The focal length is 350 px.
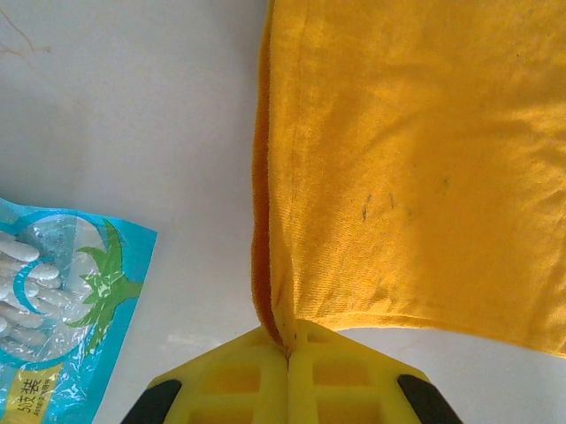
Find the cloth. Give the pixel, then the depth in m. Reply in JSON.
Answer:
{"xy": [416, 158], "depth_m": 0.160}

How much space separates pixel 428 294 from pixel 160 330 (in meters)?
0.124

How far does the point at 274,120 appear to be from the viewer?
0.454 feet

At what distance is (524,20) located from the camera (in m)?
0.169

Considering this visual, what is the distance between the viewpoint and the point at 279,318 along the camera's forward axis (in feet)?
0.278

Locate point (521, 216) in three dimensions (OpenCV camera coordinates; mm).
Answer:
(122, 3, 176)

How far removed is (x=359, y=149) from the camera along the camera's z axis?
0.150 m

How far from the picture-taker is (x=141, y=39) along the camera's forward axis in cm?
13.3

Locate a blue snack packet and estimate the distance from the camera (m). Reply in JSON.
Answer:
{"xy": [63, 299], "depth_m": 0.129}

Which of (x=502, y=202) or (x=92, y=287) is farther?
(x=502, y=202)

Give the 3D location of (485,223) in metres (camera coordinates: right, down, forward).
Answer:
(0.101, 0.006, 0.172)

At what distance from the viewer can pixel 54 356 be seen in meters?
0.129

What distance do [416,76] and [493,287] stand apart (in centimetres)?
11.2

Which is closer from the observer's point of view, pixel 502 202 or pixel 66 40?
pixel 66 40

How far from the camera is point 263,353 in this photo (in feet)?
0.240

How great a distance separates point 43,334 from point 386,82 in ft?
0.561

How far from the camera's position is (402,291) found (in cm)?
16.1

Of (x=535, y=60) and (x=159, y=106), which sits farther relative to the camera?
(x=535, y=60)

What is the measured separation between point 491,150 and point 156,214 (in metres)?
0.159
